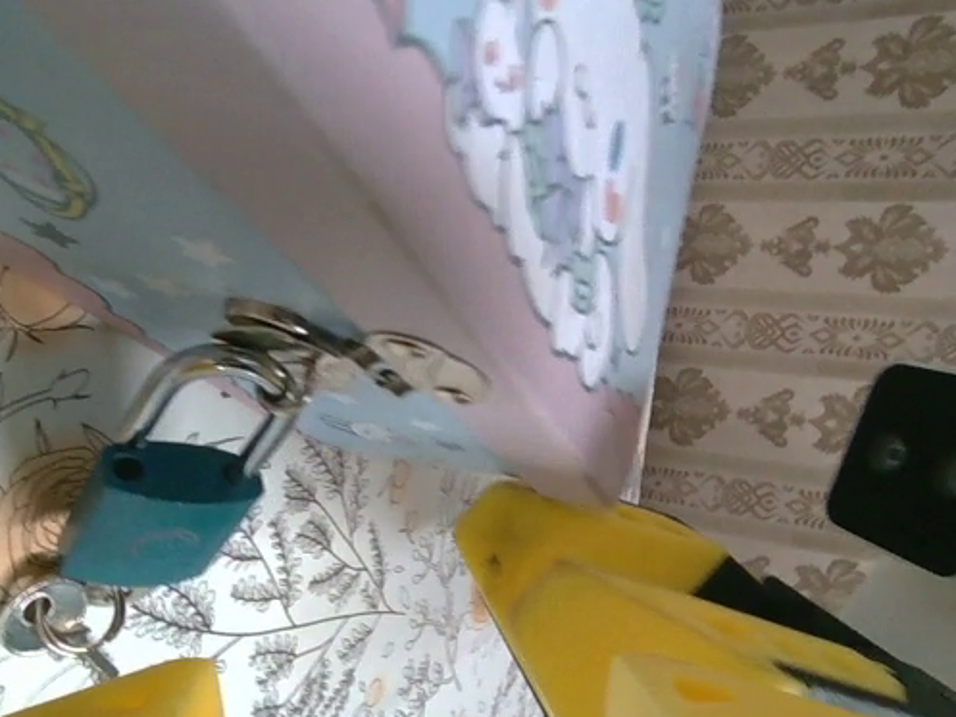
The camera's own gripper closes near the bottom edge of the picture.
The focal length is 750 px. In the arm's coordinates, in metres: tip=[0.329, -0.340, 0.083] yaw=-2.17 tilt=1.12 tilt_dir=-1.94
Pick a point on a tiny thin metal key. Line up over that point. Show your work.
Tiny thin metal key: at (87, 637)
Where the gripper would land: (93, 596)
Gap right in the picture ≈ 0.005 m
Gap up in the picture ≈ -0.013 m
Picture right, in the arm's axes = (cos(yaw), sin(yaw)) = (cos(-2.17), sin(-2.17)) = (-0.564, -0.826)
Picture up, in the arm's axes = (-sin(yaw), cos(yaw)) = (0.826, -0.564)
Move = gap right × picture right + gap up × picture up = 0.005 × (-0.564, -0.826) + (-0.013) × (0.826, -0.564) = (-0.014, 0.003) m
Goal = tip + move = (0.329, -0.340) + (-0.014, 0.003) = (0.315, -0.337) m
Distance to move = √((-0.014)² + 0.003²) = 0.014 m
Already lined up (within 0.02 m)? 0.014 < 0.02, so yes
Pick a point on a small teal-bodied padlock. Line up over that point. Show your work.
Small teal-bodied padlock: at (160, 512)
Where the gripper would land: (93, 596)
Gap right in the picture ≈ 0.001 m
Gap up in the picture ≈ 0.016 m
Picture right, in the arm's axes = (cos(yaw), sin(yaw)) = (cos(-2.17), sin(-2.17)) = (-0.564, -0.826)
Picture up, in the arm's axes = (-sin(yaw), cos(yaw)) = (0.826, -0.564)
Move = gap right × picture right + gap up × picture up = 0.001 × (-0.564, -0.826) + 0.016 × (0.826, -0.564) = (0.013, -0.010) m
Goal = tip + move = (0.329, -0.340) + (0.013, -0.010) = (0.342, -0.350) m
Distance to move = √(0.013² + (-0.010)²) = 0.016 m
Already lined up (within 0.02 m)? 0.016 < 0.02, so yes
